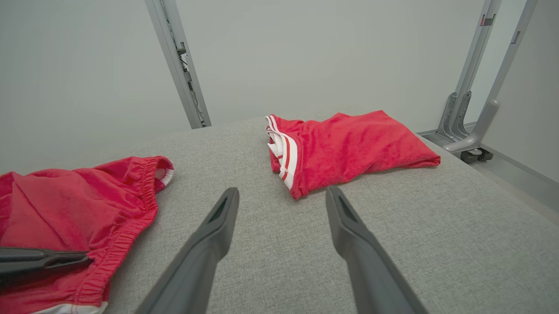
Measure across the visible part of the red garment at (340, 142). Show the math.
Physical span ≈ 19.8 cm
Edge pixels: (270, 160), (406, 127)
Span in pixels = √((406 - 270)² + (160 - 127)²) = 140 px
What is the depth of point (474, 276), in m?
0.16
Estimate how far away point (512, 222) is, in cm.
19.5
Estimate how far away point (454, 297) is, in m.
0.15
